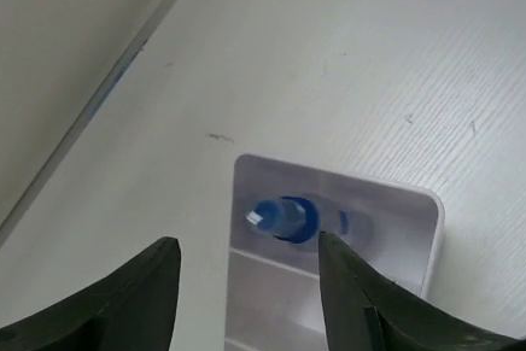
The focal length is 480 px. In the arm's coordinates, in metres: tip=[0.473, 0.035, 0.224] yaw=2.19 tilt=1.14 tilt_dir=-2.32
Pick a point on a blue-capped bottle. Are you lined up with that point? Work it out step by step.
Blue-capped bottle: pixel (286, 217)
Going straight down, the gripper lands at: (377, 268)
Error right in the image ≈ -0.012 m
Error up in the image ≈ 0.018 m
Image right, in the arm's axes = (cos(yaw), sin(yaw)) = (cos(2.19), sin(2.19)) = (-0.580, 0.814)
Image up, in the arm's axes = (-sin(yaw), cos(yaw)) = (-0.814, -0.580)
Move = error right × image right + error up × image up = -0.012 × (-0.580, 0.814) + 0.018 × (-0.814, -0.580) = (-0.008, -0.020) m
Goal = tip + move = (0.473, 0.035) + (-0.008, -0.020) = (0.465, 0.015) m
Distance to move = √((-0.008)² + (-0.020)²) = 0.022 m
Lined up (within 0.02 m)? 0.022 ≥ 0.02, so no
